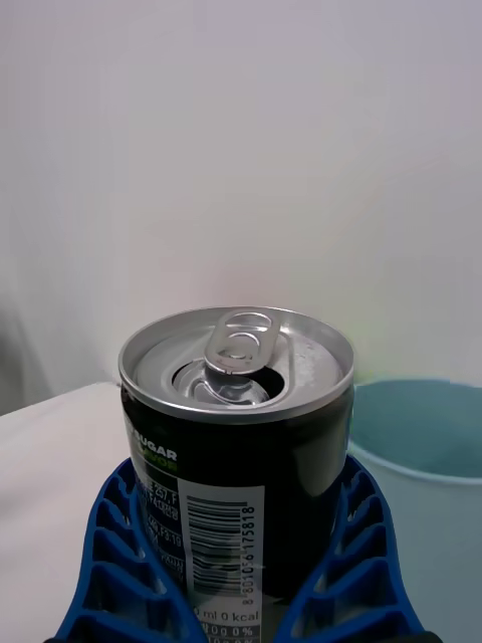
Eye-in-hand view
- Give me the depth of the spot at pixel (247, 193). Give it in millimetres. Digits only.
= 564
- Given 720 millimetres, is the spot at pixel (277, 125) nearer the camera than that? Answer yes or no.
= yes
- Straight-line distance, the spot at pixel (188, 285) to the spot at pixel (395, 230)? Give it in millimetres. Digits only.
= 391
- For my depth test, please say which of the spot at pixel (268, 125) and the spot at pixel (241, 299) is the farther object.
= spot at pixel (241, 299)
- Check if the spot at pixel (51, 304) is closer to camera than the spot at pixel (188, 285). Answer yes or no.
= no
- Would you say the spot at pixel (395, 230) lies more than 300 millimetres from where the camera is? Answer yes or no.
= yes
